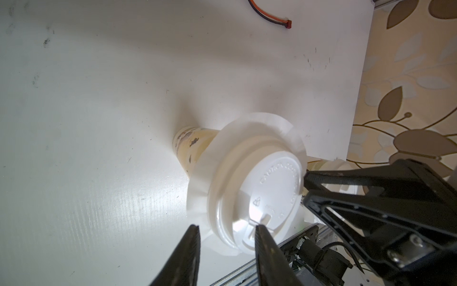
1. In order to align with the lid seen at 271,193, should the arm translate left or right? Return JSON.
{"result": "right"}
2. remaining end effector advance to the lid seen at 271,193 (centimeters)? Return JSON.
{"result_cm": 2.9}
